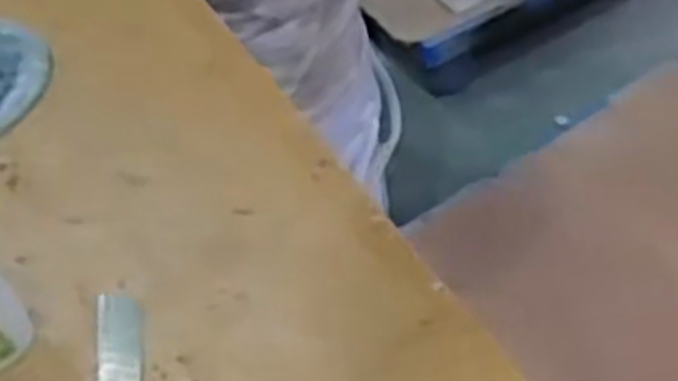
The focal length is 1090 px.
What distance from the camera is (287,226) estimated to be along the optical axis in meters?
0.496

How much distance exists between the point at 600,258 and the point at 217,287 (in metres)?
0.869

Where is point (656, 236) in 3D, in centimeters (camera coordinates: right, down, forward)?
(38.3, 5.6, 128.5)

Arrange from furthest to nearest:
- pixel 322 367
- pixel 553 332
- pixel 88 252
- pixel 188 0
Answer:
pixel 553 332, pixel 188 0, pixel 88 252, pixel 322 367

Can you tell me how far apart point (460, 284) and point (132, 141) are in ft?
2.445

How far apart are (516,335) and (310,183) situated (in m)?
0.764

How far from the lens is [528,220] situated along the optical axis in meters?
1.282

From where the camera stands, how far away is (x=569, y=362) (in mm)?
1208

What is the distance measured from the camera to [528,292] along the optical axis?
1242 mm

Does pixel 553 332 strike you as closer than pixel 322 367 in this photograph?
No

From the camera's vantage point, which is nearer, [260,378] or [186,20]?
[260,378]

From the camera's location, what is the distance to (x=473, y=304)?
48.56 inches

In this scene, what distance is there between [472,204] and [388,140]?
0.420 feet

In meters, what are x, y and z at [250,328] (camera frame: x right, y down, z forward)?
(-0.035, 0.057, 0.458)

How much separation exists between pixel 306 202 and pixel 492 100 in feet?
3.854

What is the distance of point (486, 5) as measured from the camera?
165.7 centimetres

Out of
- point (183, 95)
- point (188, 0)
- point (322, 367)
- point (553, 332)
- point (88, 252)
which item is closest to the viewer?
point (322, 367)

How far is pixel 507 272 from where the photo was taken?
125.0 centimetres

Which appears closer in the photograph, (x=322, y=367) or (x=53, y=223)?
(x=322, y=367)

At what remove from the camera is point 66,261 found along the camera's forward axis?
505mm

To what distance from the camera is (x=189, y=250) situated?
0.493 m

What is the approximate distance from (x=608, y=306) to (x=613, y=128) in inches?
9.49

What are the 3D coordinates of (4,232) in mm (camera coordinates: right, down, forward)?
(-146, 19, 520)
